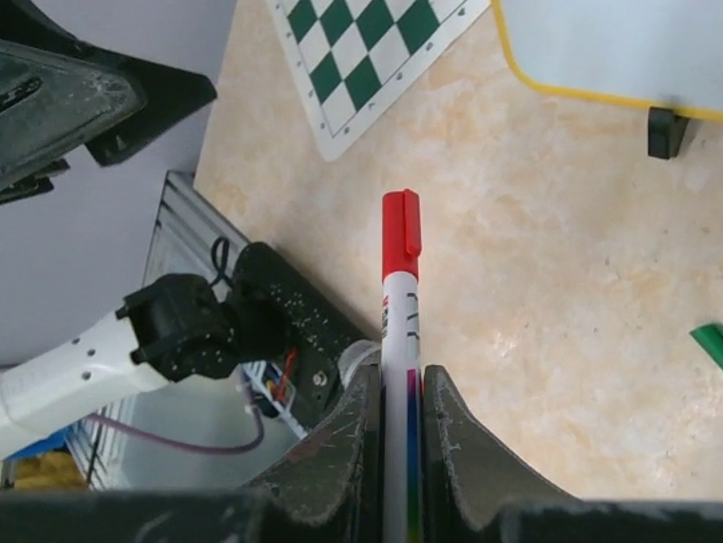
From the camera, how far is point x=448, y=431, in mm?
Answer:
94 mm
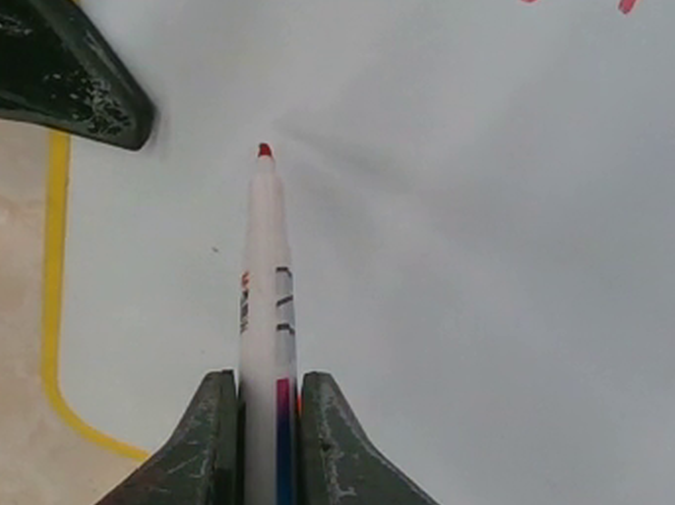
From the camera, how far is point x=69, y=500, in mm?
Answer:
314 mm
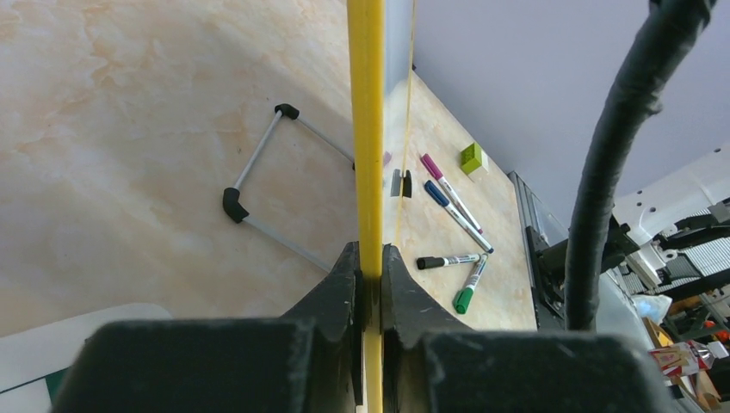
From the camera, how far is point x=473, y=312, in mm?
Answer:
419 mm
